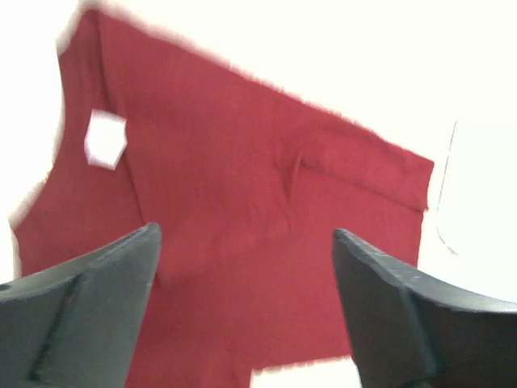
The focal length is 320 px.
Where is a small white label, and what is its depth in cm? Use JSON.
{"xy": [105, 141], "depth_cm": 29.2}
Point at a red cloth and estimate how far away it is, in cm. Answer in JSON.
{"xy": [246, 174], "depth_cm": 38.1}
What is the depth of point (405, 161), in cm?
57.7
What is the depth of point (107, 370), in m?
0.099
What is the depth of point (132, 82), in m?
0.307
